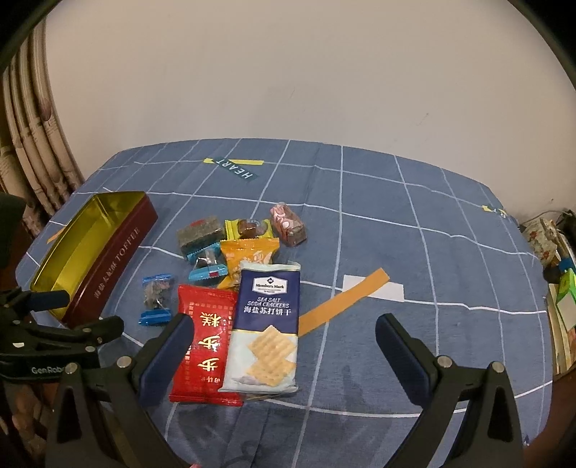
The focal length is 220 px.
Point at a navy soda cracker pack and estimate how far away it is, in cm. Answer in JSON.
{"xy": [266, 324], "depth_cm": 17.0}
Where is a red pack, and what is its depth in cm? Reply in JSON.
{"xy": [207, 346], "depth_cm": 16.6}
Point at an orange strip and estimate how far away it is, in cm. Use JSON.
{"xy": [342, 304], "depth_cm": 21.8}
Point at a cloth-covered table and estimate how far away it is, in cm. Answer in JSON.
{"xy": [414, 223], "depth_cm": 29.2}
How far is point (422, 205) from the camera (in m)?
0.320
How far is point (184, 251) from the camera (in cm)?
25.1
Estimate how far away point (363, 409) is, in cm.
14.7
